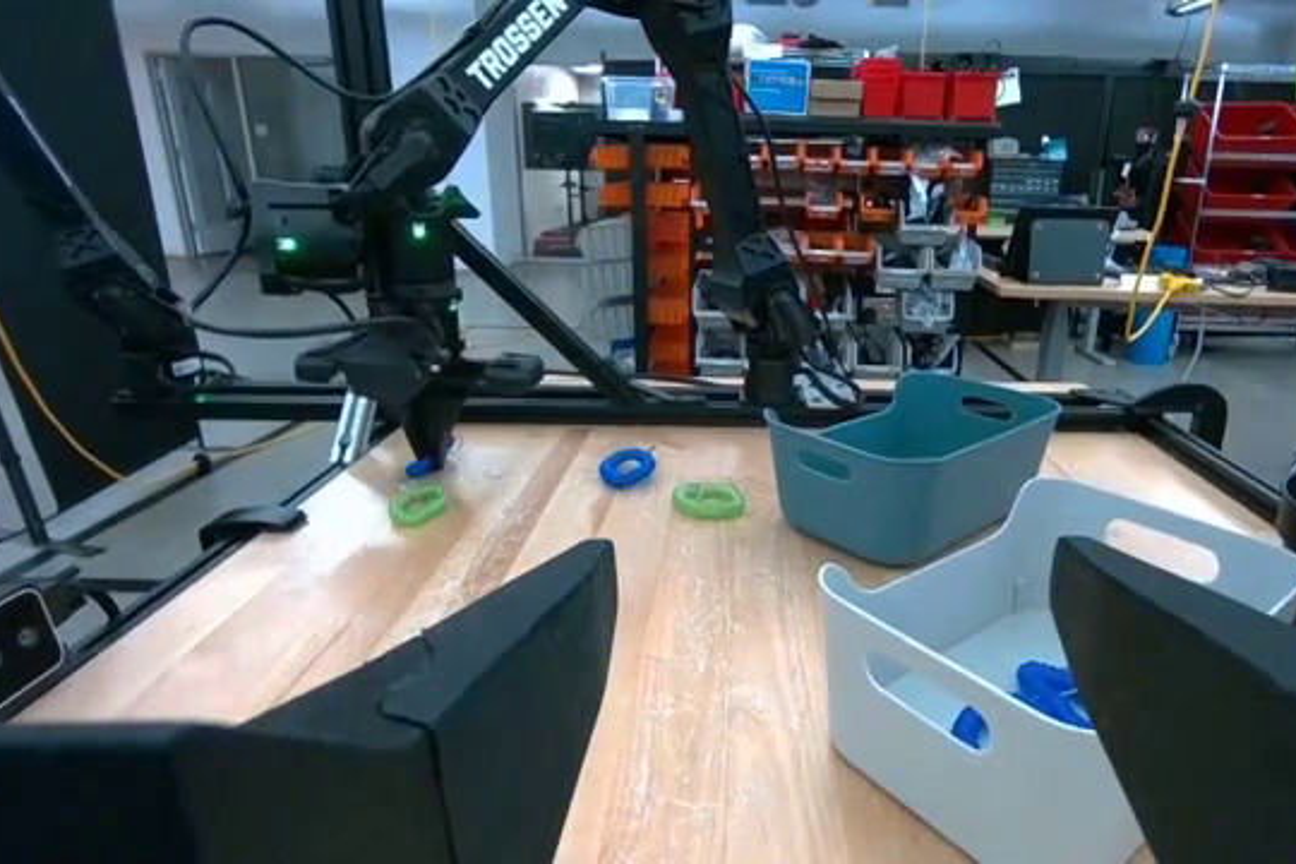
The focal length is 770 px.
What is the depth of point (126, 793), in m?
0.035
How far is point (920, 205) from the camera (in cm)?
215.2
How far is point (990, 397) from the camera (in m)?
0.608
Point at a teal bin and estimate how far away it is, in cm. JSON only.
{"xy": [903, 478], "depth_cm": 46.1}
